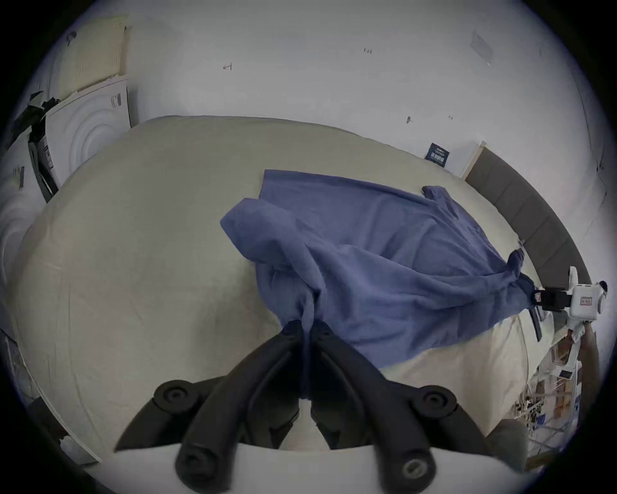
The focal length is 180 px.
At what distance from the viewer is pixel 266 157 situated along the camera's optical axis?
398mm

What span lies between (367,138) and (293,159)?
626 millimetres

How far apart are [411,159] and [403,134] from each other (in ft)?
0.686

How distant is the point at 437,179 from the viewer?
0.640m

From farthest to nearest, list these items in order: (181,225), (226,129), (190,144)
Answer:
(226,129) > (190,144) > (181,225)

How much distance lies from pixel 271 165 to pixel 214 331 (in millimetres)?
341

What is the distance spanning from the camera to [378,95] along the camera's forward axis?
0.662 metres

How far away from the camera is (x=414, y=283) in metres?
0.212

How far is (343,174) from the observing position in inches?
16.04

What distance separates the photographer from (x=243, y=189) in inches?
11.58

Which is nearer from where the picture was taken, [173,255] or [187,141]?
[173,255]

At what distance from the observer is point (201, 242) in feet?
0.690

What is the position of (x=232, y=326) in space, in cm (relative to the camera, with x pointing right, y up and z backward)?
(-7.6, -7.8, -16.0)

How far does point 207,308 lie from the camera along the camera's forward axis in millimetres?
164

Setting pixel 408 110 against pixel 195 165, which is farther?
pixel 408 110

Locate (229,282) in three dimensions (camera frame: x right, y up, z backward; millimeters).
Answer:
(-88, -39, -187)

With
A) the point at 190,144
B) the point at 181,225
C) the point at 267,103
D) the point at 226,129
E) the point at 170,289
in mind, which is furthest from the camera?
the point at 267,103

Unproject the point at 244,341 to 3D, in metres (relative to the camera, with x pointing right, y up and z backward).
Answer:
(-0.062, -0.090, -0.153)

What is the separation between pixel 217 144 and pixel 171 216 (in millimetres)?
313

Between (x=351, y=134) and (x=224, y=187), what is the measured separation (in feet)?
2.512

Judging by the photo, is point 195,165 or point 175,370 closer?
point 175,370

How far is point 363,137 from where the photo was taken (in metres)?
0.805

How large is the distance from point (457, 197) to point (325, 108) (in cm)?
73.6
